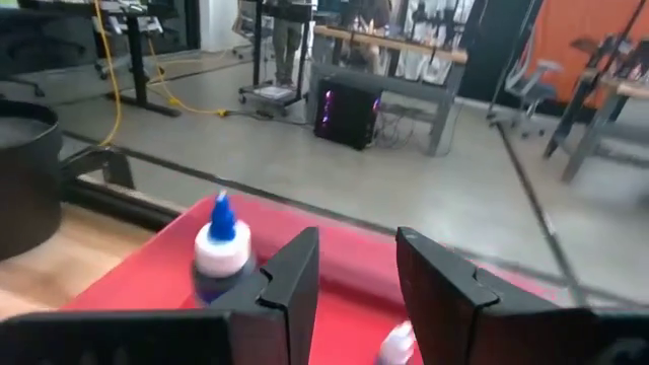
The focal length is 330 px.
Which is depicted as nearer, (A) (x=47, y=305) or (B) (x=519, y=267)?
(A) (x=47, y=305)

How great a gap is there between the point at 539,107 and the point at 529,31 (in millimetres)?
874

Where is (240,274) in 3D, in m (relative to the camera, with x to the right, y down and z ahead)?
(-0.048, 0.049, 0.175)

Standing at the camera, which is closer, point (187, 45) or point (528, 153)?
point (528, 153)

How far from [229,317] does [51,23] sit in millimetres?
4079

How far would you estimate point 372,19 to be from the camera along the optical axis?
2.760 meters

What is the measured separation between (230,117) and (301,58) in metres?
1.009

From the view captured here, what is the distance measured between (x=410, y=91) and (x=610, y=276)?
69.30 inches

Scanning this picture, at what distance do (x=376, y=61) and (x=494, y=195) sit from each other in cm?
148.3

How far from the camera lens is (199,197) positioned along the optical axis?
173.7cm

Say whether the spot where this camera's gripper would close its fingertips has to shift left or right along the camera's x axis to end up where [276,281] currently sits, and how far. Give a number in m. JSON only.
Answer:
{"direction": "left", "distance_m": 0.022}

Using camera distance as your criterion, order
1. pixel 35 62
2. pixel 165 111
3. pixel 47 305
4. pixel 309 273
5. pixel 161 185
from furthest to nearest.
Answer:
pixel 35 62 > pixel 165 111 > pixel 161 185 > pixel 47 305 > pixel 309 273

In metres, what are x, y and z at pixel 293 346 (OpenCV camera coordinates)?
(-0.007, 0.033, 0.067)

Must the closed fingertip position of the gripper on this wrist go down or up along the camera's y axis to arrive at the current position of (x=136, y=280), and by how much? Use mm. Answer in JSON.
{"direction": "down", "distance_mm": 40}

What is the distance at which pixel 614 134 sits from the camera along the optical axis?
281.5 cm

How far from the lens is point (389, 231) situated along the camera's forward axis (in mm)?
1742

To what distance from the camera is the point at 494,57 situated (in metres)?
3.852

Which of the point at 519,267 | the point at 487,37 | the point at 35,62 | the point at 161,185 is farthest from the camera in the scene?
the point at 487,37

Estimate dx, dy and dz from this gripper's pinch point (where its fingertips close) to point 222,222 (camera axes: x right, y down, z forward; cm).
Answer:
(-6.5, 0.1, 5.6)

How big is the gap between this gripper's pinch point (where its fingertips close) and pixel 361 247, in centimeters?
14.5

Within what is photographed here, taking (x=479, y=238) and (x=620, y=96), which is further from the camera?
(x=620, y=96)

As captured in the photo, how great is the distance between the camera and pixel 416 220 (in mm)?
1875

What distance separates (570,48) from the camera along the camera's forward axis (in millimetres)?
3370

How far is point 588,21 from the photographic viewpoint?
3.229 metres

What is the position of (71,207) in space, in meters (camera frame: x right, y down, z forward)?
(-0.254, 0.024, 0.319)

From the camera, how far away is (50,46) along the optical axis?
2969 mm

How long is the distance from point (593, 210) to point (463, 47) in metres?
1.608
